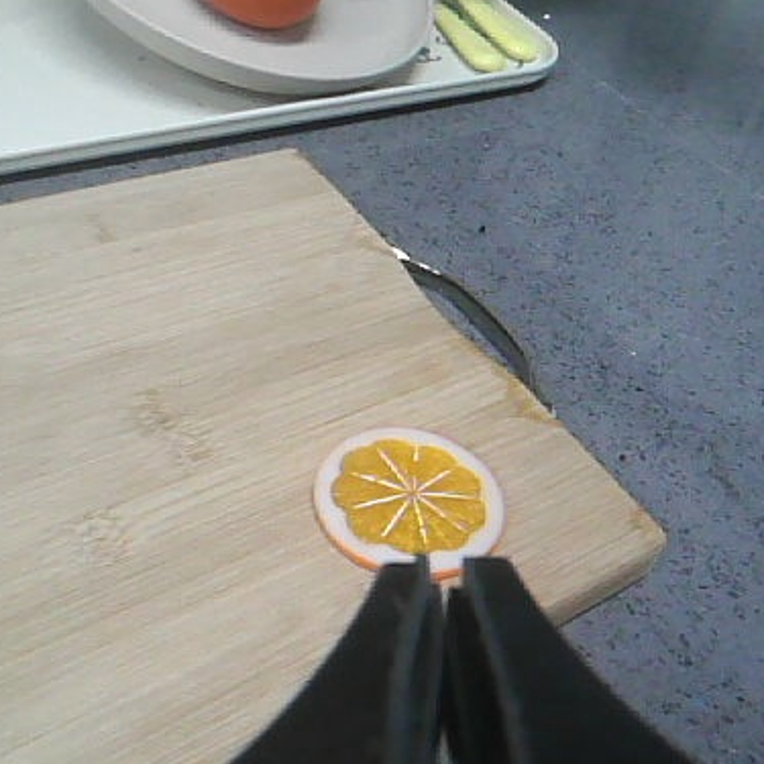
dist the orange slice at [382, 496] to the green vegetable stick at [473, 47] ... 328 mm
